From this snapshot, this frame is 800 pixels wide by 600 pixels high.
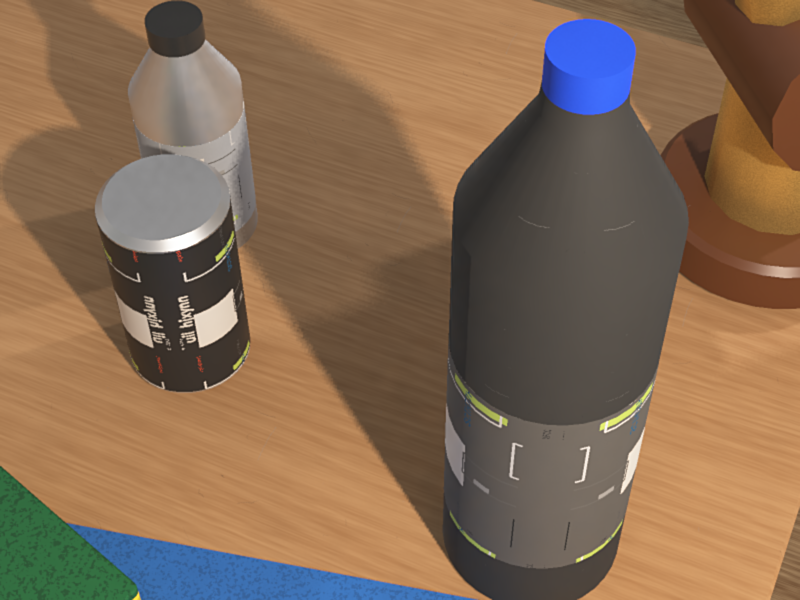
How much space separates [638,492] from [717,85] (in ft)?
1.046

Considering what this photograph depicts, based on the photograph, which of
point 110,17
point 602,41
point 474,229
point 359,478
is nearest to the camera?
point 602,41

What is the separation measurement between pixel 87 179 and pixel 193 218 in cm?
21.2

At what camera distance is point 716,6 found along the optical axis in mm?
726

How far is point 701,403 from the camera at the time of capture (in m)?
0.763

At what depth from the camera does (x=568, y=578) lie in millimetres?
665

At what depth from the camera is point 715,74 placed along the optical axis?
93.0 centimetres

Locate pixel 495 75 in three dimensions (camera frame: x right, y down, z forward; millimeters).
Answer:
(62, -147, 931)

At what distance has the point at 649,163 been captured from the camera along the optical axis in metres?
0.501

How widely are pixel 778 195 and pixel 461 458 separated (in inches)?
10.41

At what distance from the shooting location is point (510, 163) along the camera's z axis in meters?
0.502

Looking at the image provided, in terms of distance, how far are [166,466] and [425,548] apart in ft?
0.468

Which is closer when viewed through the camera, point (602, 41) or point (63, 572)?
point (602, 41)

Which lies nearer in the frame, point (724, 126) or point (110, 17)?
point (724, 126)

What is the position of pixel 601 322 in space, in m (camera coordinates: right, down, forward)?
(0.073, 0.008, 0.516)

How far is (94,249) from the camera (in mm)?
836

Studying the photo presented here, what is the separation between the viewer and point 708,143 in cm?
84.0
